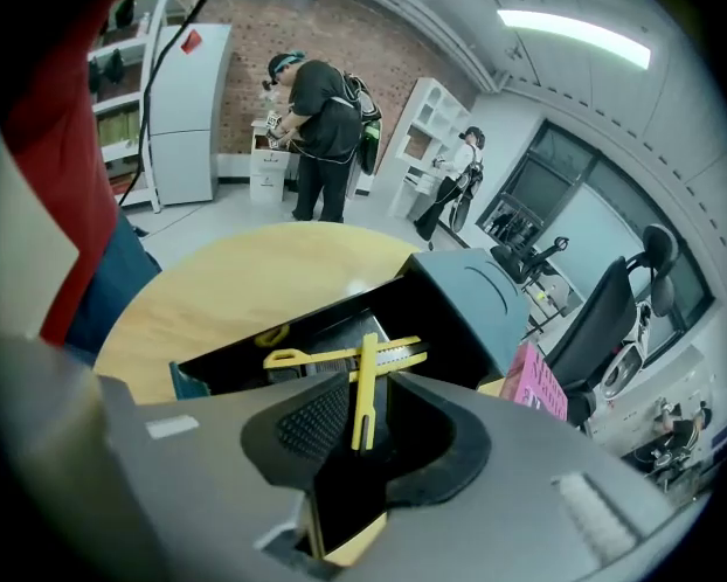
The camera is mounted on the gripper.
the camera and point (413,214) more than 1 m apart?
yep

If you measured from the camera, would point (430,152) or point (394,127) be closer? Reply in plain English.
The nearer one is point (394,127).

Could you estimate how much farther point (414,217) is from the camera than point (336,192)? Reply in plain English.
Around 1.41 m, I think.

